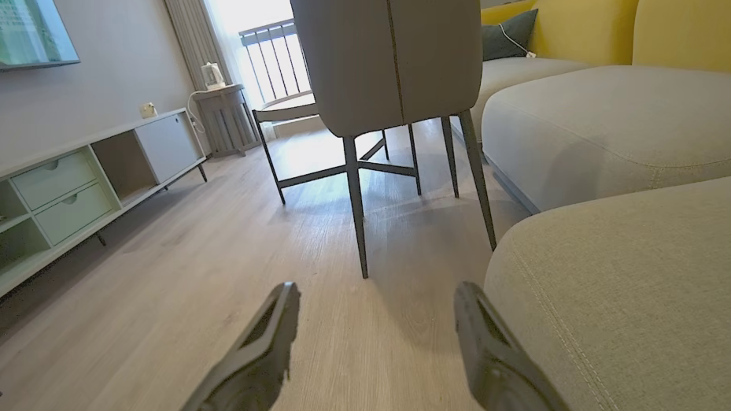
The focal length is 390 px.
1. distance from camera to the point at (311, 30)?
roughly 907 mm
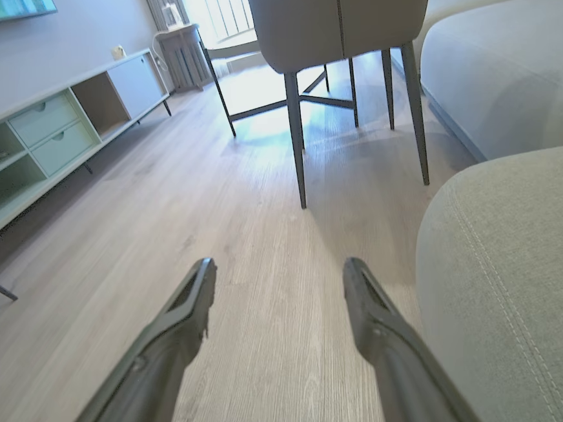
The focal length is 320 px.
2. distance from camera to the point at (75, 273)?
roughly 1137 mm
